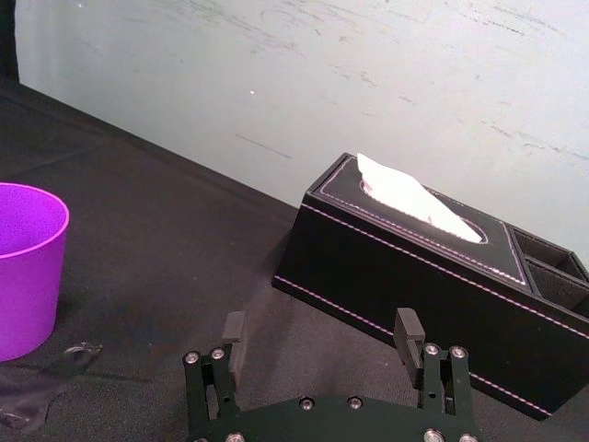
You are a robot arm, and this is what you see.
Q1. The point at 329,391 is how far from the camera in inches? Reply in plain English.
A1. From the viewpoint of this photo, the point at 329,391 is 9.6 inches away.

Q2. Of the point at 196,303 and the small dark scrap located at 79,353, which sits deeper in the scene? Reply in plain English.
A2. Between the point at 196,303 and the small dark scrap located at 79,353, the more distant from the lens is the point at 196,303.

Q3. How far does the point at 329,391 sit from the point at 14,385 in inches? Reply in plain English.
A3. The distance of the point at 14,385 from the point at 329,391 is about 7.1 inches.

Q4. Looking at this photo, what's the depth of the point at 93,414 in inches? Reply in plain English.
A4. The point at 93,414 is at a depth of 7.4 inches.

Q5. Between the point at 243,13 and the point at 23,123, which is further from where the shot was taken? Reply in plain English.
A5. Of the pair the point at 23,123 and the point at 243,13, the one farther out is the point at 243,13.

